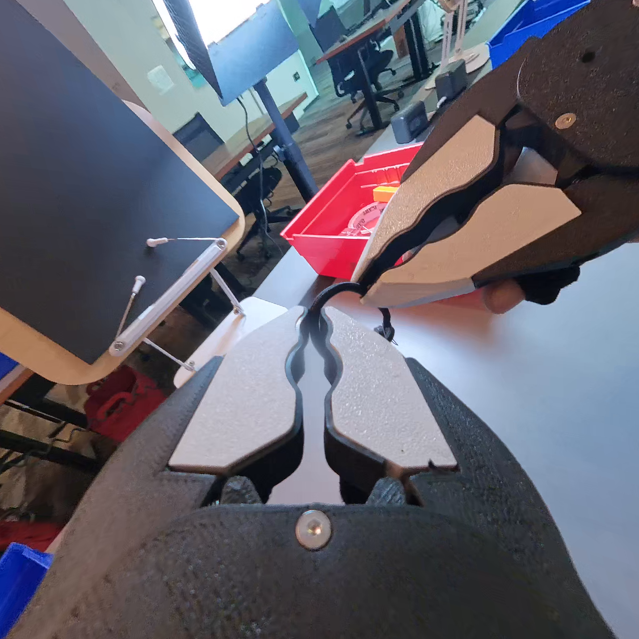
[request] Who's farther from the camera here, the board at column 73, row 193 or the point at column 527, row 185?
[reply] board at column 73, row 193
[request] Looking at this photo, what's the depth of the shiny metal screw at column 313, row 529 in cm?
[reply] 5.1
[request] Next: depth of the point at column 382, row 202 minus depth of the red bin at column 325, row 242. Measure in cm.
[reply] 12.1
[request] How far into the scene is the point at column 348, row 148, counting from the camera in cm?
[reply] 317.4
